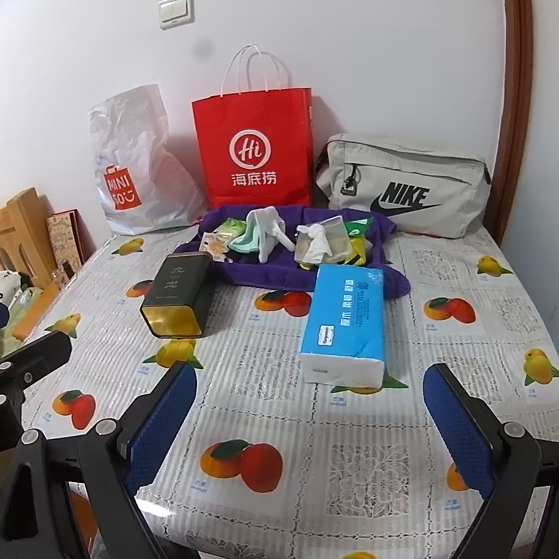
**Which is narrower in reality: the blue tissue pack or the white plastic bag at 147,190?
A. the white plastic bag B. the blue tissue pack**
B. the blue tissue pack

**On screen, is the white plastic bag at 147,190 positioned down or up compared with the blue tissue pack?
A. down B. up**
B. up

**Moving the blue tissue pack toward the white plastic bag at 147,190: is that a move to the left or to the right in this view?
A. left B. right**
A. left

**Looking at the blue tissue pack, would the purple towel at 283,274 have to come closer to the camera or go farther from it to end up there?
A. farther B. closer**
B. closer

**Using the purple towel at 283,274 as the origin, is the white plastic bag at 147,190 up or down along the image's vertical axis?
A. down B. up**
B. up

**Direction check: does moving the white plastic bag at 147,190 to the purple towel at 283,274 mean going left or right in the image?
A. left B. right**
B. right

